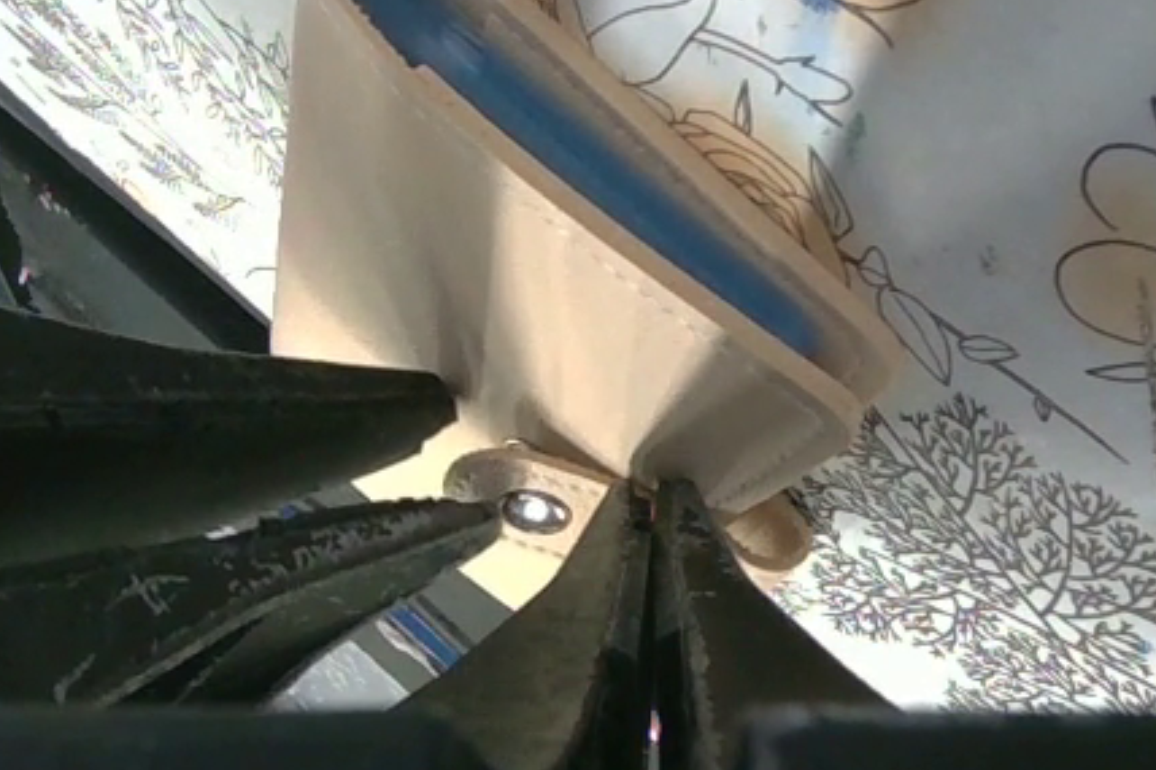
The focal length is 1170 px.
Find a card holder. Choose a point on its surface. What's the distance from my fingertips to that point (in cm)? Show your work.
Where the fingertips would meet: at (655, 503), depth ≈ 14.9 cm
Card holder: at (528, 252), depth ≈ 12.9 cm
Forward = object depth - fingertip depth = 12.9 - 14.9 = -2.0 cm
Right of the fingertips ≈ -1.4 cm
Down from the fingertips ≈ -3.0 cm
Total distance = √(forward² + right² + down²) = √((-2.0)² + (-1.4)² + (-3.0)²) = 3.9 cm
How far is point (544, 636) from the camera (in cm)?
9.4
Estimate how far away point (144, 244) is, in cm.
26.1
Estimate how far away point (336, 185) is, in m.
0.143
